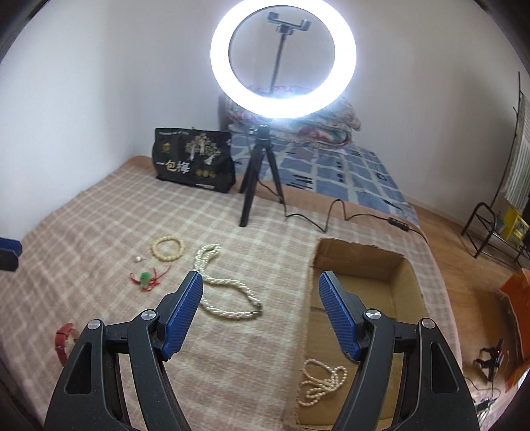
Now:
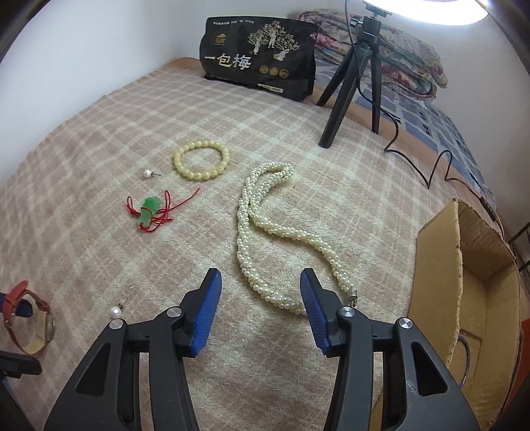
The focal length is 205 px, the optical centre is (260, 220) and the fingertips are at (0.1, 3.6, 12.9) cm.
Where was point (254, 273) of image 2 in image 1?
[205, 302]
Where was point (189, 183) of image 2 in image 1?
[164, 263]
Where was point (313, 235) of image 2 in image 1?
[234, 280]
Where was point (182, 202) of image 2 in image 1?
[163, 273]
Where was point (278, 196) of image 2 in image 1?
[214, 263]
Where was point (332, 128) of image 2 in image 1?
[245, 212]
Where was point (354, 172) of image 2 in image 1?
[260, 240]
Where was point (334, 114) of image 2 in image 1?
[245, 203]
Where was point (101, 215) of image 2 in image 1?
[115, 284]
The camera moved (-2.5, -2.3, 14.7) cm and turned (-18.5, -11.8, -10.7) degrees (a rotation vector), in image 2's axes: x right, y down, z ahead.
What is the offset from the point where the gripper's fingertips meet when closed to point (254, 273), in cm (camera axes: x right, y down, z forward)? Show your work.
Match in image 1: (205, 302)
Lens distortion: too large to triangulate
Depth ≈ 13.1 cm
Right of the camera = (x - centre x) * depth / focal length = (254 - 260) * 13.1 / 205 = -0.4 cm
Down from the camera = (y - centre y) * depth / focal length = (273 - 220) * 13.1 / 205 = 3.4 cm
Offset = (right, down, depth) - fingertips = (-0.4, 3.4, 13.1) - (0.1, 3.6, 12.9) = (-0.5, -0.2, 0.2) cm
Between the fingers? yes
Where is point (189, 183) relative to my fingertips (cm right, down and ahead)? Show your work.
Match in image 1: (164, 263)
Lens distortion: too large to triangulate
Depth ≈ 17.8 cm
Right of the camera ≈ -6.6 cm
Down from the camera ≈ -3.4 cm
Offset = (right, down, depth) - fingertips = (-6.6, -3.4, 17.8) - (0.1, 3.6, 12.9) = (-6.7, -7.0, 4.9) cm
Between the fingers? no
